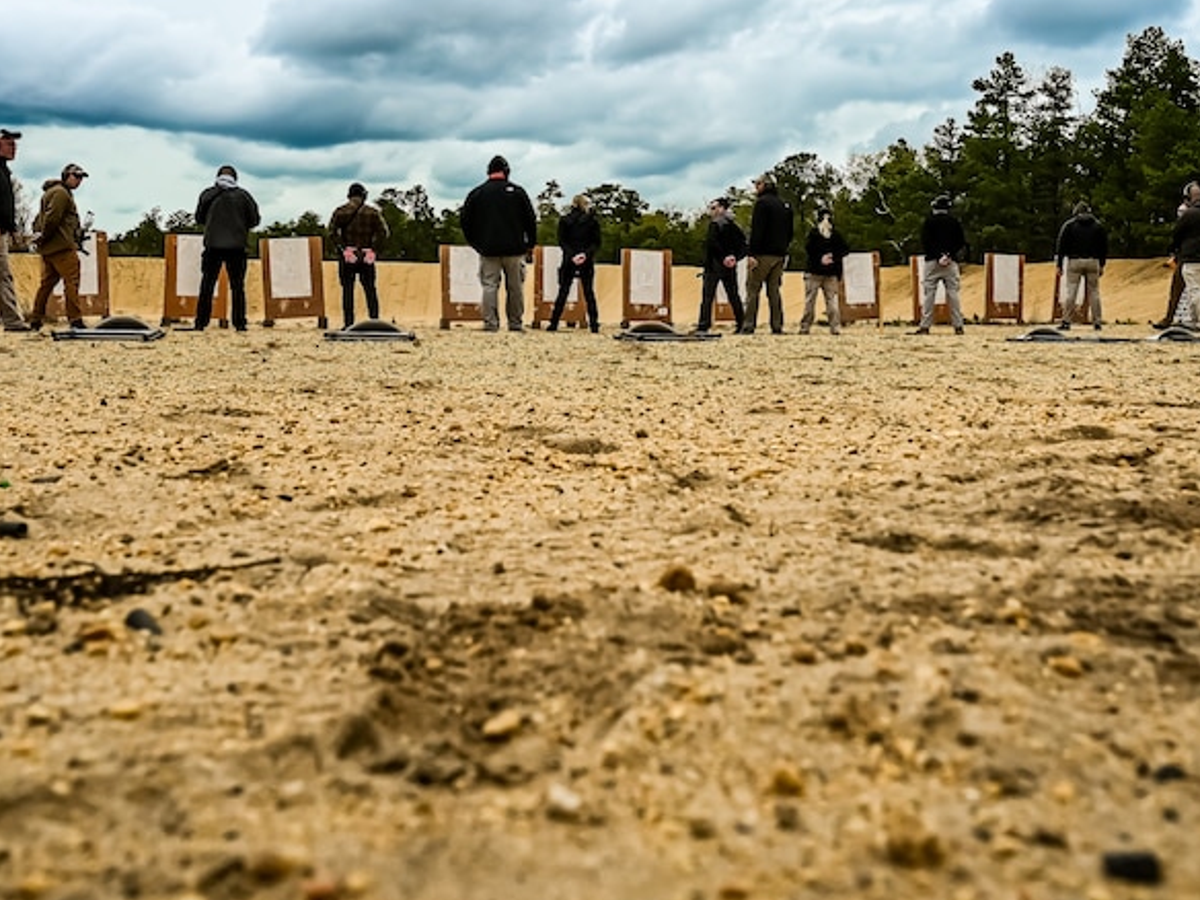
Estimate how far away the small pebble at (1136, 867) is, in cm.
172.7
